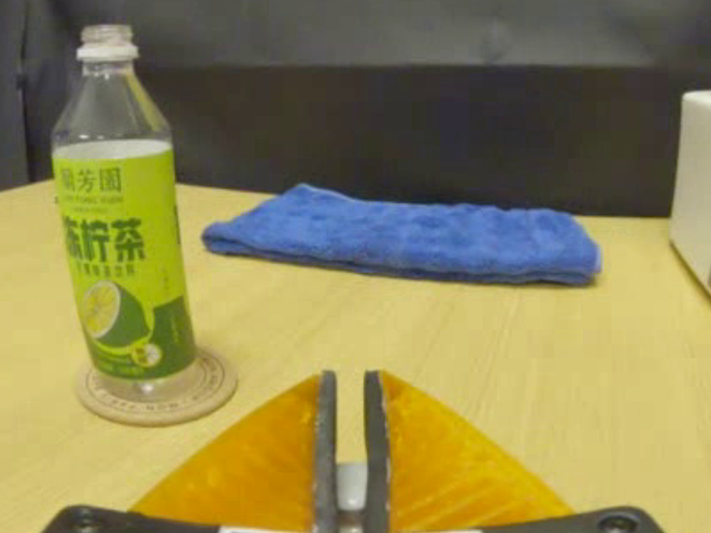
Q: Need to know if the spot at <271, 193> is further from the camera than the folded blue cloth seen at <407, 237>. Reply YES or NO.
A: YES
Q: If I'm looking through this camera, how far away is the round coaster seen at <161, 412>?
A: approx. 278 millimeters
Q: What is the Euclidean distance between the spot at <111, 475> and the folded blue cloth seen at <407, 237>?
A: approx. 339 millimeters
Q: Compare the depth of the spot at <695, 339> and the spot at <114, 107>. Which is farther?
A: the spot at <695, 339>
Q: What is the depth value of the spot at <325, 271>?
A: approx. 482 millimeters
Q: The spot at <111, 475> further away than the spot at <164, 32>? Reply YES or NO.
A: NO
